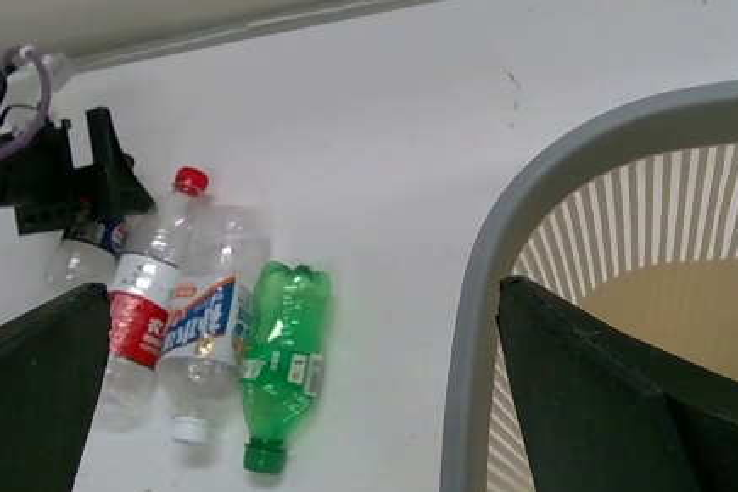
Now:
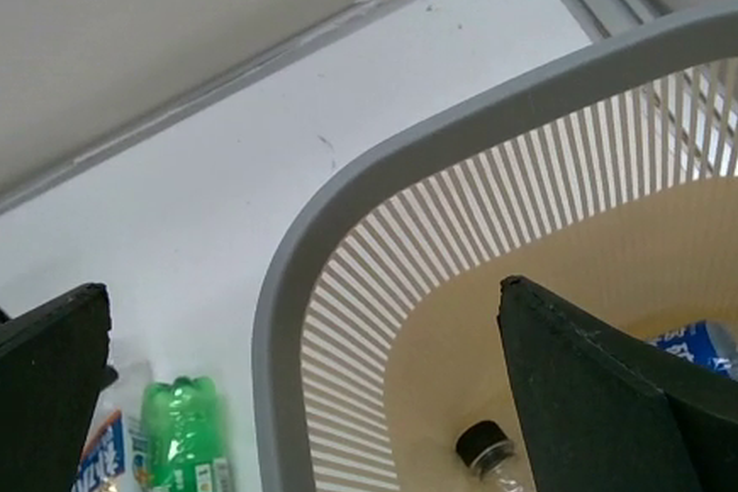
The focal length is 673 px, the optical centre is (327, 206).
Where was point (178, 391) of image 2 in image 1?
[298, 277]
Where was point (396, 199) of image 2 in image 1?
[663, 158]
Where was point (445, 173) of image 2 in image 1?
[733, 147]
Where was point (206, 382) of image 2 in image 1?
[324, 278]
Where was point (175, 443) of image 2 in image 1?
[280, 325]
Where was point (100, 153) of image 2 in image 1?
[278, 24]
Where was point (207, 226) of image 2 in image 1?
[365, 128]
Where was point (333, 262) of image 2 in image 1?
[568, 202]
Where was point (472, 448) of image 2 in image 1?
hidden
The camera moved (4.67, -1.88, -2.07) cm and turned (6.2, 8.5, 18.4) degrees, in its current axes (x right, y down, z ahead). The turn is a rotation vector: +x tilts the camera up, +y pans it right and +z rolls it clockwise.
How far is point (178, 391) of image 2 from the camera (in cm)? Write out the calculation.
Same point in image 1: (298, 277)
Lens distortion: small
Without the rotation = (298, 277) rotated by (-6.2, -8.5, -18.4) degrees = (234, 374)
Parallax in x = 234 - 178 = 56 px
Pixels from centre = 234 - 327 = -93 px
Depth = (focal length * move right - pixels from centre * move ahead) / parallax = (673 * 4.67 - (-93) * (-2.07)) / 56 = (3142.91 - 192.51) / 56 = 2950.4 / 56 = 52.7 cm
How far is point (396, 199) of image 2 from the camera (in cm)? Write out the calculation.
Same point in image 1: (663, 158)
Lens distortion: small
Without the rotation = (663, 158) rotated by (-6.2, -8.5, -18.4) degrees = (527, 149)
Parallax in x = 527 - 396 = 131 px
Pixels from centre = 527 - 327 = 200 px
Depth = (focal length * move right - pixels from centre * move ahead) / parallax = (673 * 4.67 - 200 * (-2.07)) / 131 = (3142.91 - (-414)) / 131 = 3556.91 / 131 = 27.2 cm
